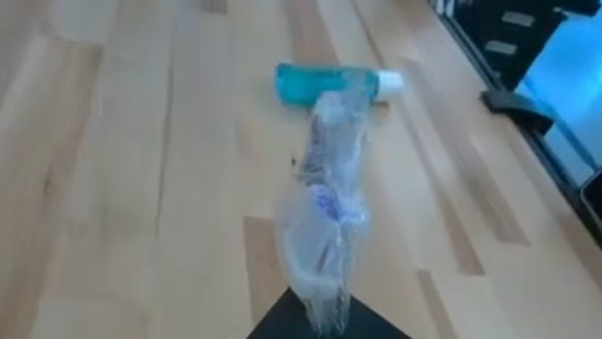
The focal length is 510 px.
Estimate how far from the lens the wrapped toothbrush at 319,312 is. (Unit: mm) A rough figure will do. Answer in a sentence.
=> From the lens, the wrapped toothbrush at 319,312 is about 86 mm away.
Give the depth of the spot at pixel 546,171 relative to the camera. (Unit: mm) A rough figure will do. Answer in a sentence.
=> The estimated depth of the spot at pixel 546,171 from the camera is 385 mm.
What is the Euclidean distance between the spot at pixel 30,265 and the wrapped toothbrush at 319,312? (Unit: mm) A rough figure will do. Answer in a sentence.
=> As the crow flies, the spot at pixel 30,265 to the wrapped toothbrush at 319,312 is 168 mm.
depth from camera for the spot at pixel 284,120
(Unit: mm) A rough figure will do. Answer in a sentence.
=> The camera sees the spot at pixel 284,120 at a depth of 339 mm.
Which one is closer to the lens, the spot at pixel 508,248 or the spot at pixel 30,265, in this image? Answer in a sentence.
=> Between the spot at pixel 30,265 and the spot at pixel 508,248, the nearer to the camera turns out to be the spot at pixel 30,265.
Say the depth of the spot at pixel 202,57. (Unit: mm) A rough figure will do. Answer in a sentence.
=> The camera depth at the spot at pixel 202,57 is 369 mm.
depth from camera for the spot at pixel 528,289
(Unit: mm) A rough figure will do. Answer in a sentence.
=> The photo places the spot at pixel 528,289 at a depth of 284 mm.
